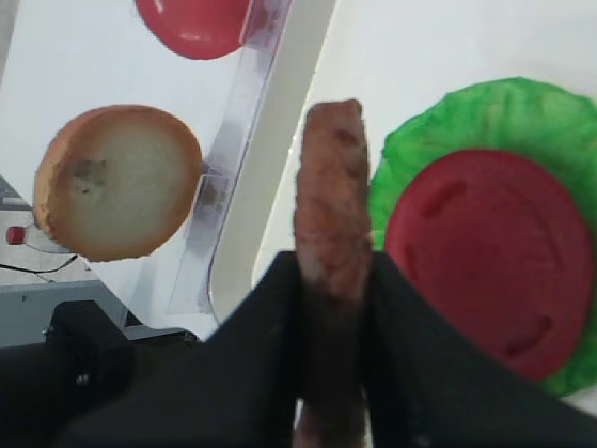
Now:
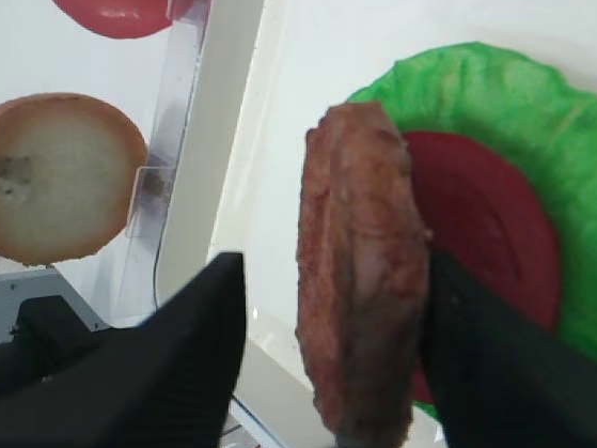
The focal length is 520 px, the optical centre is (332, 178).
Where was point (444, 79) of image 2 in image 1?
[490, 108]
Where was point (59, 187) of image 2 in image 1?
[127, 190]
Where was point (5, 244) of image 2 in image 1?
[77, 238]
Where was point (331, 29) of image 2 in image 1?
[384, 60]
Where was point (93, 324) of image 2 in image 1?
[126, 328]
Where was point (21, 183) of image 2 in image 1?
[97, 184]
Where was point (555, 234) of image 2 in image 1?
[588, 231]
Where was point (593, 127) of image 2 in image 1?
out of view
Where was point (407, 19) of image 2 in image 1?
[454, 54]
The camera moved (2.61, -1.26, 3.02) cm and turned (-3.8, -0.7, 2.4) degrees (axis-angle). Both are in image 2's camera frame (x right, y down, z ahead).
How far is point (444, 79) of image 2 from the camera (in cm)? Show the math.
Match in image 1: (490, 108)
Lens distortion: small
With the camera's turn undone = (490, 108) rotated by (3.8, 0.7, -2.4) degrees = (495, 65)
Shift in x = 495 - 444 = 51 px
Pixels from centre = 495 - 332 = 163 px
Depth = (focal length * move right - pixels from centre * move ahead) / shift = (520 * 2.61 - 163 * 3.02) / 51 = (1357.2 - 492.26) / 51 = 864.94 / 51 = 17.0 cm
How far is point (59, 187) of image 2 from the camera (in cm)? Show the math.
Match in image 1: (127, 190)
Lens distortion: small
With the camera's turn undone = (127, 190) rotated by (3.8, 0.7, -2.4) degrees = (134, 164)
Shift in x = 134 - 59 = 75 px
Pixels from centre = 134 - 332 = -198 px
Depth = (focal length * move right - pixels from centre * move ahead) / shift = (520 * 2.61 - (-198) * 3.02) / 75 = (1357.2 - (-597.96)) / 75 = 1955.16 / 75 = 26.1 cm
